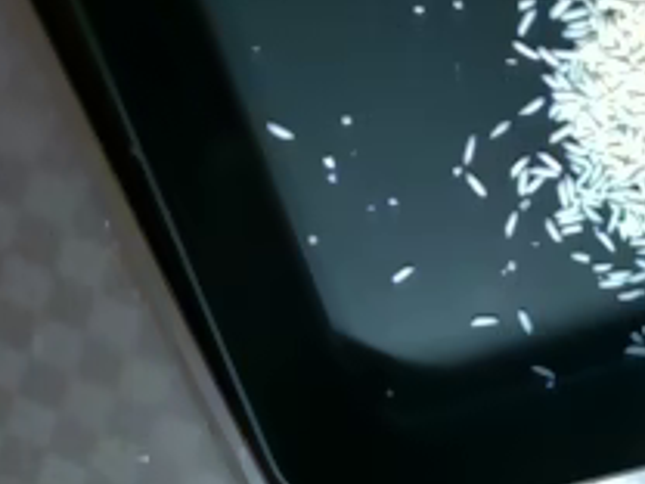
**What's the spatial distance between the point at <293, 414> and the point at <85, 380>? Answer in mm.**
That's roughly 68 millimeters.

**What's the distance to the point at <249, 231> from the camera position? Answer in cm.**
The point at <249, 231> sits about 25.8 centimeters away.

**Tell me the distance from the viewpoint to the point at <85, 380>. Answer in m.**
I'd say 0.288 meters.

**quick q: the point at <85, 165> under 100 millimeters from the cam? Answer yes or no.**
no

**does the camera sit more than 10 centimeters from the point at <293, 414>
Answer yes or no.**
yes

